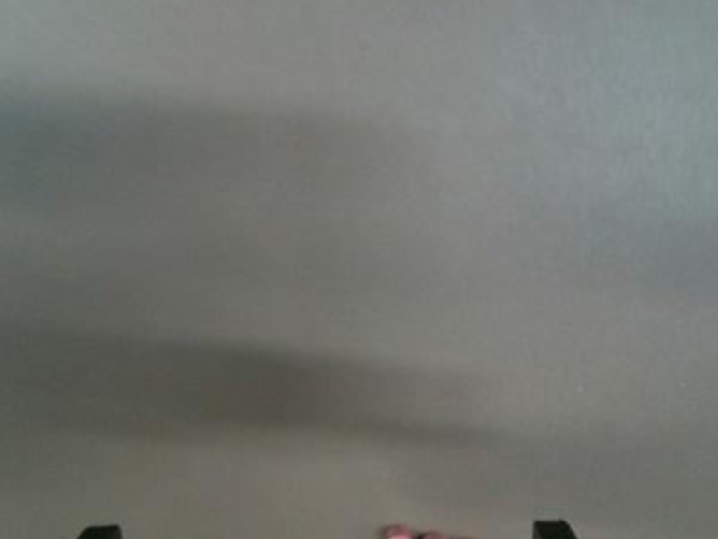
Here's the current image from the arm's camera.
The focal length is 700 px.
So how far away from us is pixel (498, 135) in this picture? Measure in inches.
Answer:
8.9
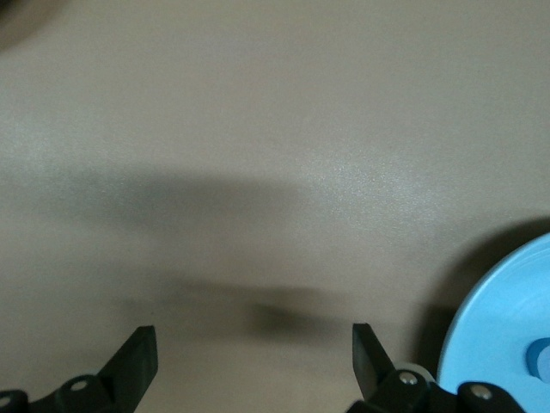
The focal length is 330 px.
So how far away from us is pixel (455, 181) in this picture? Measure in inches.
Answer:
7.9
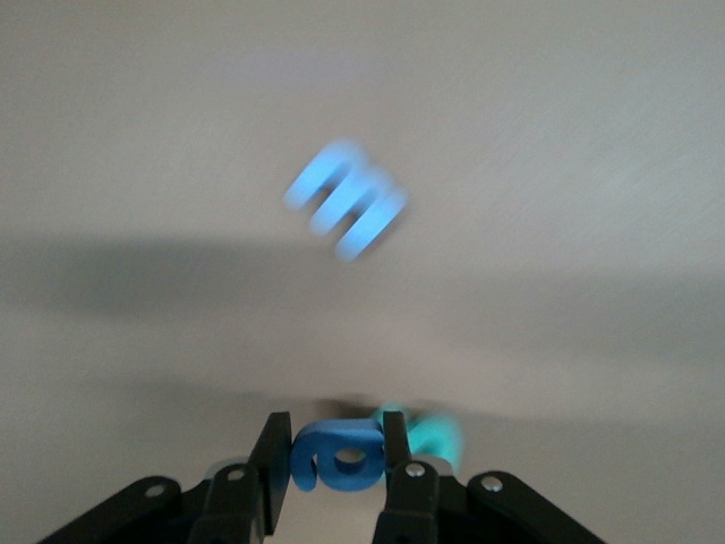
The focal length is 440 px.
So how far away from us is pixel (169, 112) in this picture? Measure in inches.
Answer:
6.8
